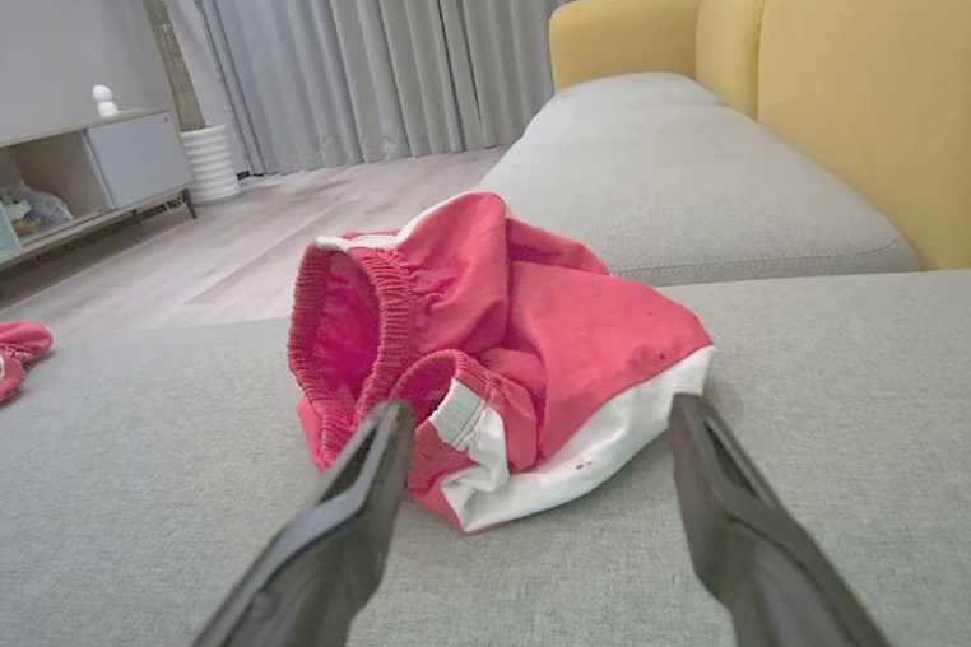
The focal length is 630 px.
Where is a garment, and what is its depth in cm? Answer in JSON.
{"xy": [464, 315], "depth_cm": 27.7}
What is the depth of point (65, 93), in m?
2.667
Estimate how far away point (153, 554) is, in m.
0.269
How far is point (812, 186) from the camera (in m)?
0.754
